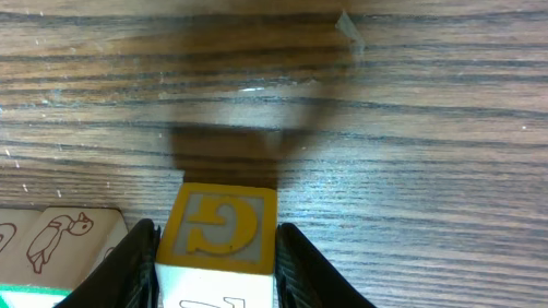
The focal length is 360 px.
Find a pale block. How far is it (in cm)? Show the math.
Location: (215, 255)
Edges: (160, 244), (274, 249)
Apparent size = sqrt((274 - 160)^2 + (249 - 244)^2) = 114 px
Actual size ≈ 2.8 cm
Distance from the camera = focal length * actual size / apparent size = 360 * 2.8 / 114 = 8.8 cm
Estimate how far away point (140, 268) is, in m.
0.075
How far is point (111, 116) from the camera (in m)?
0.103
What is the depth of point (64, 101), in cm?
10.2
